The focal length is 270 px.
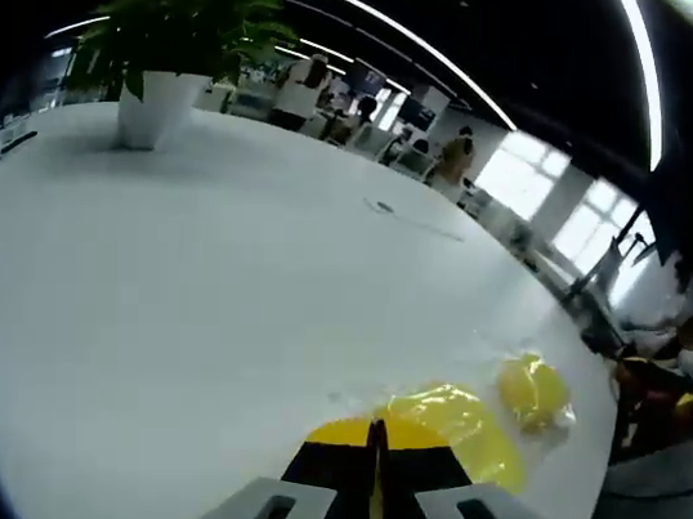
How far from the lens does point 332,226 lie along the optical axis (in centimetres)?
36.1

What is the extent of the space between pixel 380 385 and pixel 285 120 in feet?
8.756

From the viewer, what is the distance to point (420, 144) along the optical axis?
297.5cm

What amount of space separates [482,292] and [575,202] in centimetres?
491.0

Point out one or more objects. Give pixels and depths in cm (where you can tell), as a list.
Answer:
- round block (532,389): 18.2 cm
- plant (168,35)
- flat block (459,424)

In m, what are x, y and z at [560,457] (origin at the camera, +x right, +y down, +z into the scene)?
(0.216, 0.199, 0.156)

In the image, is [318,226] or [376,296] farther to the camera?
[318,226]

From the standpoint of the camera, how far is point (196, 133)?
47.5 cm

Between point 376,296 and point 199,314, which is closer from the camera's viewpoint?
point 199,314

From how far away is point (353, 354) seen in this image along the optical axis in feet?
0.618

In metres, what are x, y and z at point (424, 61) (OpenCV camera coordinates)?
(1.365, -4.015, 4.219)

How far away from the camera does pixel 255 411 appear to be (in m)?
0.123

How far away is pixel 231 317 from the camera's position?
169 mm

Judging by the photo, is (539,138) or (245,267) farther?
(539,138)

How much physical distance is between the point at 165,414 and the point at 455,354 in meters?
0.245

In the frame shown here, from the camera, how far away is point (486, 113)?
16.505ft

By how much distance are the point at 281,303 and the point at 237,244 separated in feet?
0.258

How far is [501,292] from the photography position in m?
0.468
